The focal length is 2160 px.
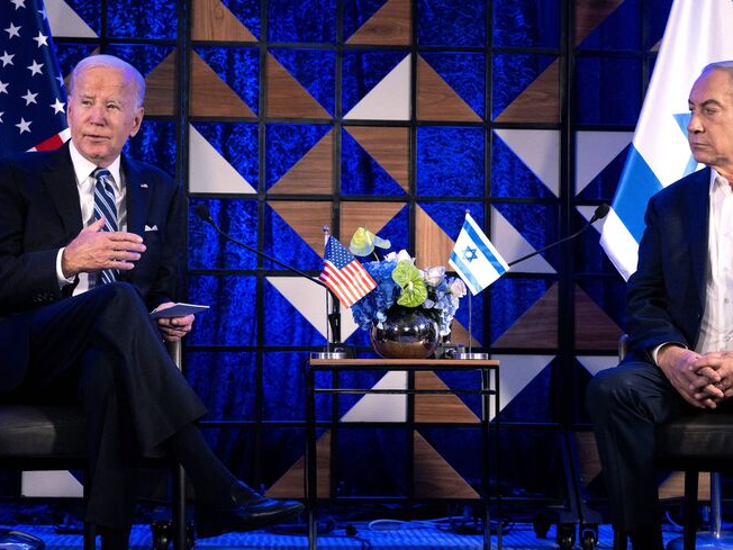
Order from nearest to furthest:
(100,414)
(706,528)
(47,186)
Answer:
(100,414) → (47,186) → (706,528)

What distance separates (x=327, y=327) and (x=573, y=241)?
129 cm

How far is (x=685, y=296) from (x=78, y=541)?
3.04m

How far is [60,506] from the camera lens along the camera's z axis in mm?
9102

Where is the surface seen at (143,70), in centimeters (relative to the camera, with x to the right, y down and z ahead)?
(-96, -88, 931)

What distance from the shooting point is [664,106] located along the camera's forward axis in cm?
860

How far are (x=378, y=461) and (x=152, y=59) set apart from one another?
1.99 metres

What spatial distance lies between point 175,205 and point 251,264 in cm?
231

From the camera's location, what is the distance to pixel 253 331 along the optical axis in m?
9.35

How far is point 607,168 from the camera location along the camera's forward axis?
9.50 meters

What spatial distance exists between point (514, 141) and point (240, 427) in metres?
1.74

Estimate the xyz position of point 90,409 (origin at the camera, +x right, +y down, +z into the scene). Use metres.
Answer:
(-0.70, 0.34, 5.52)

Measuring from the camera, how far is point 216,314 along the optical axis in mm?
9341

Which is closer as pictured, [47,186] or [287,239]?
[47,186]

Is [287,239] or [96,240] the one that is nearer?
[96,240]

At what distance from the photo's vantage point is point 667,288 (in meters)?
6.45

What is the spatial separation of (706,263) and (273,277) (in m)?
3.33

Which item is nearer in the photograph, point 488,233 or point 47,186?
point 47,186

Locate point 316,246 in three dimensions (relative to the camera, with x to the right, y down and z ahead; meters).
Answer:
(-0.22, -0.12, 9.41)

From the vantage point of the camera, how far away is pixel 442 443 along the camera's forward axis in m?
9.40

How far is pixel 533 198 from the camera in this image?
9504 millimetres

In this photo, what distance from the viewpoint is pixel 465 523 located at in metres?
8.99

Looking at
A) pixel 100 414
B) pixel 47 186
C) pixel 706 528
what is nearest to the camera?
pixel 100 414
